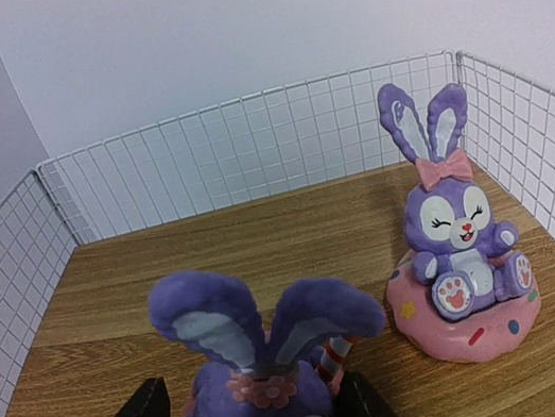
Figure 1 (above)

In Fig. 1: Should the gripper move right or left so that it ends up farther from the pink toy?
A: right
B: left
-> B
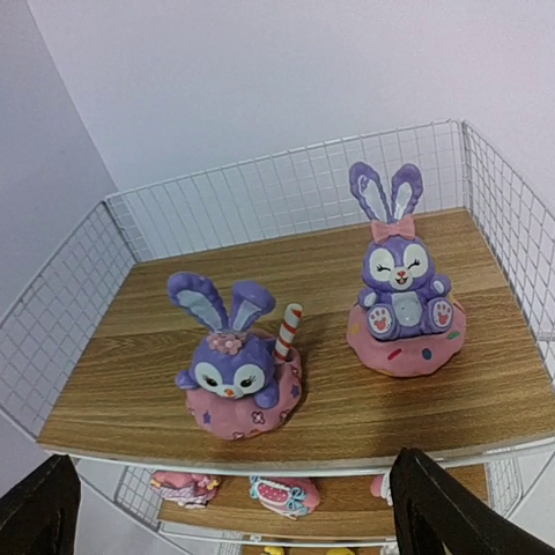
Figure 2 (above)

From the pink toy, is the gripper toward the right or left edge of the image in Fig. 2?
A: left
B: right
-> B
